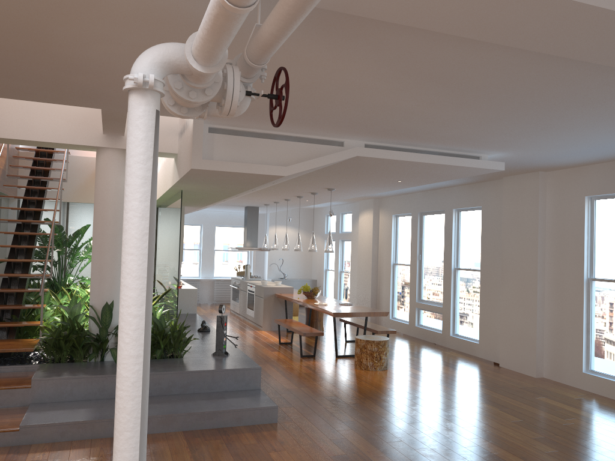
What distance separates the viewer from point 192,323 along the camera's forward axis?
27.2 feet

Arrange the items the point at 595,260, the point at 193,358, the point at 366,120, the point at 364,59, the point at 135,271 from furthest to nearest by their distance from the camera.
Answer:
the point at 595,260 > the point at 193,358 > the point at 366,120 > the point at 364,59 > the point at 135,271

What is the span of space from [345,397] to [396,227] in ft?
18.7

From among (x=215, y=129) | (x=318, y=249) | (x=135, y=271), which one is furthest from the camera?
(x=318, y=249)

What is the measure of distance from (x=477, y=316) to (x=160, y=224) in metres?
5.44

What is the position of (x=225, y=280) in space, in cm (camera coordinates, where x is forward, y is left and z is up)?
(1479, 228, -138)

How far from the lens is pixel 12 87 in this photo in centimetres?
390

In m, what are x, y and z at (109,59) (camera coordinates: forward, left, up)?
(3.25, 1.21, 1.04)

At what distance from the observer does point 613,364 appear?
6113 mm

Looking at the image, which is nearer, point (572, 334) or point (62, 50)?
point (62, 50)

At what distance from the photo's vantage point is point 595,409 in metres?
5.58

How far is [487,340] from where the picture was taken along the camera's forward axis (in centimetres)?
803

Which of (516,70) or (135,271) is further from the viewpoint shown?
(516,70)

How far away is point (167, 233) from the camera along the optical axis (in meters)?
7.90

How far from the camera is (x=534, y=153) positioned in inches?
230

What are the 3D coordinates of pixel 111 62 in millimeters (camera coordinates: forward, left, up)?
(3301, 1215, 1040)

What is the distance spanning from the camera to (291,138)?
5.22 m

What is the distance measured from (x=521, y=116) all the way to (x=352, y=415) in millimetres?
3108

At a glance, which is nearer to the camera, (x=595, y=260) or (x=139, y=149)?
(x=139, y=149)

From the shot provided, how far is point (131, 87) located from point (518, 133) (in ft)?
13.2

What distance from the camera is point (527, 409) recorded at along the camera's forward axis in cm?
550

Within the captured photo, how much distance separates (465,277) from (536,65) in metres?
6.00

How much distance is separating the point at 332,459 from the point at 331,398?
1.66m
